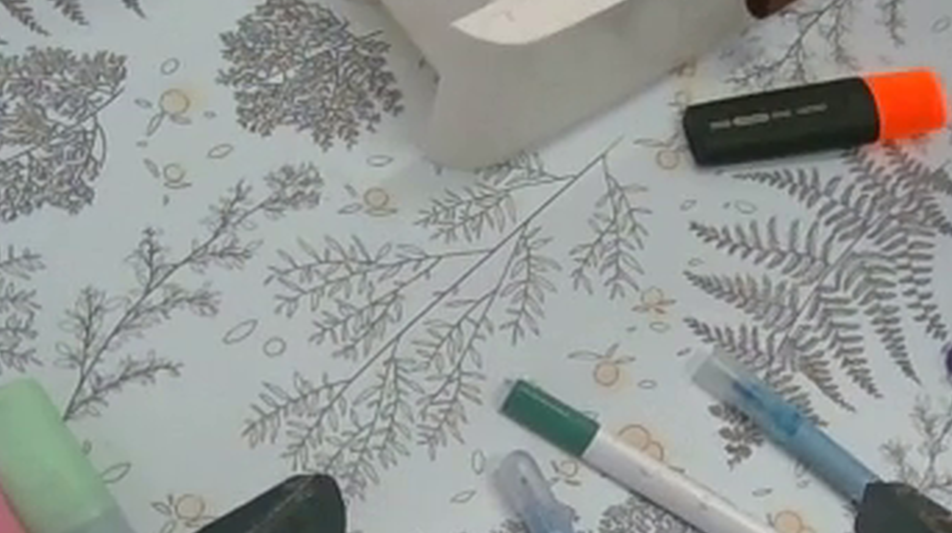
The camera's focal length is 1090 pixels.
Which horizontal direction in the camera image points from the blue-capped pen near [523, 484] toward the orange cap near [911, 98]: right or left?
right

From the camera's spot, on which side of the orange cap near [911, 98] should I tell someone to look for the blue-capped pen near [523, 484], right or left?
left

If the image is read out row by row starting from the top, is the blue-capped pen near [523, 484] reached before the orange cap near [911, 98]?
no

